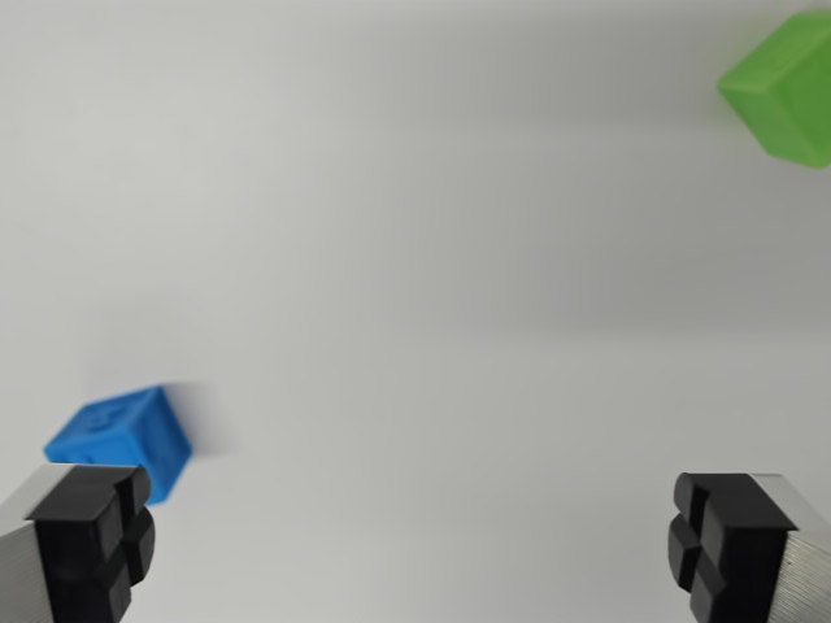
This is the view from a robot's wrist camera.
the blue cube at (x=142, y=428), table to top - 5.8 cm
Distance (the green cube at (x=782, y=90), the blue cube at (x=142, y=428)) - 38.1 cm
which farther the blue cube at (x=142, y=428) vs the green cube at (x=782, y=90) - The blue cube
